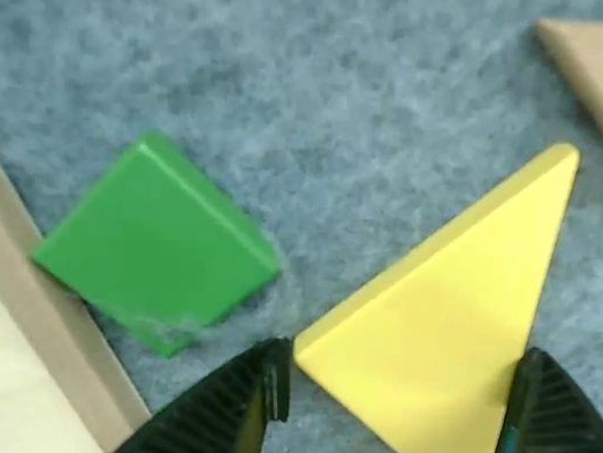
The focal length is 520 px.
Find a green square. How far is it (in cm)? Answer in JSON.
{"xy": [154, 244], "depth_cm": 9.8}
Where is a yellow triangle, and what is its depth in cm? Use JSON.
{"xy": [448, 359], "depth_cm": 10.9}
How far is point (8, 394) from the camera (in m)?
0.124
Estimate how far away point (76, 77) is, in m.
0.094
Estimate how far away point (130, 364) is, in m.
0.122
